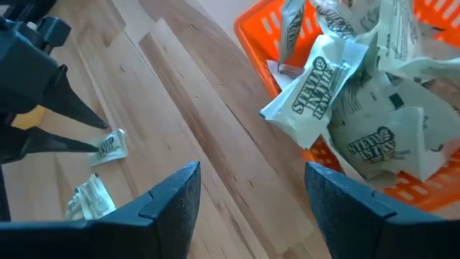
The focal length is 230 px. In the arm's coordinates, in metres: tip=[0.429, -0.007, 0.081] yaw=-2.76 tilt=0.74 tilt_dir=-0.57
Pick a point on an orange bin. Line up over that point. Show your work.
Orange bin: pixel (430, 194)
Going straight down, the gripper lands at: (298, 175)
Offset right in the picture: about 0.071 m
Offset up in the picture: about -0.011 m
Picture right, in the arm's axes = (cos(yaw), sin(yaw)) = (cos(-2.76), sin(-2.76)) = (-0.928, -0.372)
Picture up, in the arm's axes = (-sin(yaw), cos(yaw)) = (0.372, -0.928)
Move = offset right * picture right + offset up * picture up = 0.071 * (-0.928, -0.372) + (-0.011) * (0.372, -0.928) = (-0.070, -0.016) m
Goal = tip + move = (0.429, -0.007) + (-0.070, -0.016) = (0.359, -0.023) m
Distance to move = sqrt((-0.070)^2 + (-0.016)^2) = 0.072 m
Lined up before the move (within 0.02 m)? 0.072 >= 0.02, so no
